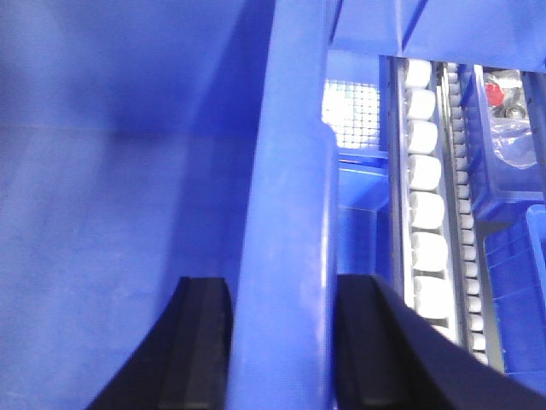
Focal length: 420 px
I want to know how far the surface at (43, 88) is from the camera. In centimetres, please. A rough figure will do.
It's 28 centimetres away.
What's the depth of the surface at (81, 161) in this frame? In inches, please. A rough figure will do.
It's roughly 12 inches from the lens.
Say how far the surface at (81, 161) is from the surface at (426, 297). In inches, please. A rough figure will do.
Roughly 11 inches in a straight line.
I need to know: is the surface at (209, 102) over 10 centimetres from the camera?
Yes.
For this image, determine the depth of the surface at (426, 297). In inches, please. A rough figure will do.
The depth is 13 inches.
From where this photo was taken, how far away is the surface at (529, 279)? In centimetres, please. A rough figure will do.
53 centimetres, roughly.
